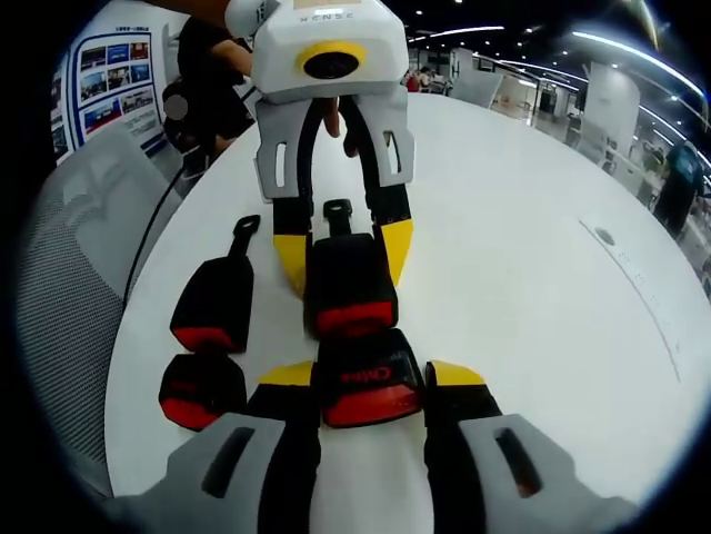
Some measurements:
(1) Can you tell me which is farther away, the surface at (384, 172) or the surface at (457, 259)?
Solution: surface at (457, 259)
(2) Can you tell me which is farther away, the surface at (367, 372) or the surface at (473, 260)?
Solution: surface at (473, 260)
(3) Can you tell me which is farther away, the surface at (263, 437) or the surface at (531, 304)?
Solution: surface at (531, 304)
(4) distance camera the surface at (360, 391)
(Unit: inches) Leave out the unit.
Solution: 3.7
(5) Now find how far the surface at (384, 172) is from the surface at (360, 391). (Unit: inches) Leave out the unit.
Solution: 4.8
